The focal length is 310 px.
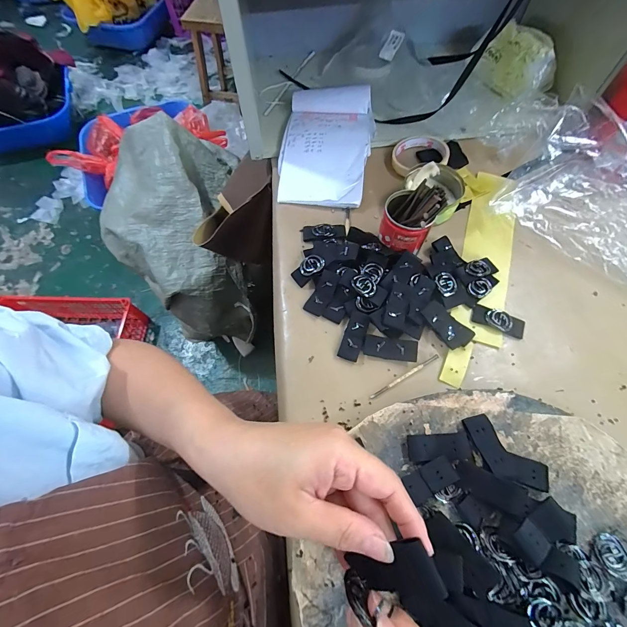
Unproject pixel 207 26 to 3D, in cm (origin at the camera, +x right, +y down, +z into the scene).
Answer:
(-45.3, -122.4, 132.0)

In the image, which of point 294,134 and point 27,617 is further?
point 294,134

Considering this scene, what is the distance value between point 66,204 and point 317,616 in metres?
1.938

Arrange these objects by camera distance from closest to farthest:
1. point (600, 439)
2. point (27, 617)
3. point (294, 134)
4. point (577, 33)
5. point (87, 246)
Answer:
point (27, 617), point (600, 439), point (294, 134), point (577, 33), point (87, 246)

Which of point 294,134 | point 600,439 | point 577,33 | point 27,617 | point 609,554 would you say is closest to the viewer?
point 27,617

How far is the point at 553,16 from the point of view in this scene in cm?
60.2

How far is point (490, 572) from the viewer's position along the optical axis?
0.871 ft

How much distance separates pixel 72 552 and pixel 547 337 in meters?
0.494

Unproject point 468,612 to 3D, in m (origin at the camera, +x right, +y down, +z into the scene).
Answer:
(0.126, 0.244, 0.252)

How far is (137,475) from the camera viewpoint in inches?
9.07

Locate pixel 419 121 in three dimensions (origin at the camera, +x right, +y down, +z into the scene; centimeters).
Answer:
(18.1, -32.9, 53.0)

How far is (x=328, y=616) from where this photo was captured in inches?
10.49

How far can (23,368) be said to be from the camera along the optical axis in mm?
205

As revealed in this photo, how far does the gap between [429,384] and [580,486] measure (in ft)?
0.548

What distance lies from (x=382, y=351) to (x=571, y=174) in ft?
1.367

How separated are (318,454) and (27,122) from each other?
234.7cm

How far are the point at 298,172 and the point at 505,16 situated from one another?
1.075 feet

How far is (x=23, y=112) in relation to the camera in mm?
1595

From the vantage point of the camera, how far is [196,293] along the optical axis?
0.817 meters

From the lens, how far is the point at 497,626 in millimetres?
252

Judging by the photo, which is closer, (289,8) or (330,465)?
(330,465)

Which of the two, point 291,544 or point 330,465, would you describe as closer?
point 330,465

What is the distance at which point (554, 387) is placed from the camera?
364mm
